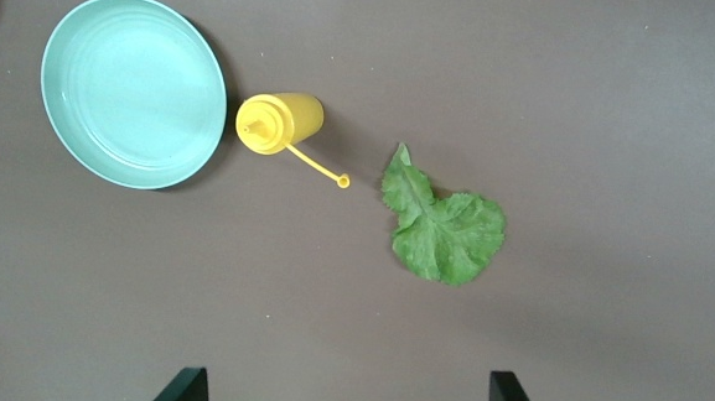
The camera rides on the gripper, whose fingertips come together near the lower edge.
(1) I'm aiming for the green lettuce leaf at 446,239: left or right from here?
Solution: right
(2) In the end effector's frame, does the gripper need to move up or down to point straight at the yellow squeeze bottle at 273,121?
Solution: Go up.
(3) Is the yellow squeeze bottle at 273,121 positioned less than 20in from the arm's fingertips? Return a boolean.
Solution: True
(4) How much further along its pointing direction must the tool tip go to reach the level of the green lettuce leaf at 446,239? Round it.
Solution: Close to 37cm.
